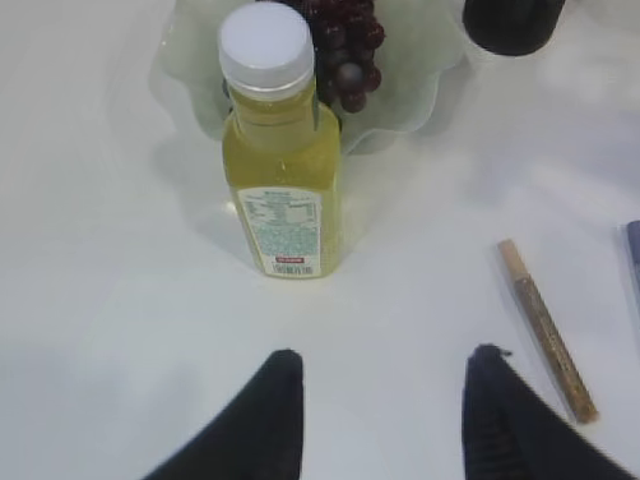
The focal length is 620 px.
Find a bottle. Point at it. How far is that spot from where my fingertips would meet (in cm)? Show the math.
Where the fingertips would meet: pixel (384, 392), depth ≈ 12.0 cm
Bottle: pixel (283, 139), depth ≈ 30.1 cm
Ahead = object depth − fingertip depth = 30.1 − 12.0 = 18.1 cm
Right of the fingertips ≈ -4.5 cm
Down from the fingertips ≈ -7.4 cm
Distance = √(ahead² + right² + down²) = √(18.1² + (-4.5)² + (-7.4)²) = 20.1 cm
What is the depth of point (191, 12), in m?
0.480
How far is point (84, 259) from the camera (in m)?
0.434
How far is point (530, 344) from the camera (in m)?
0.416
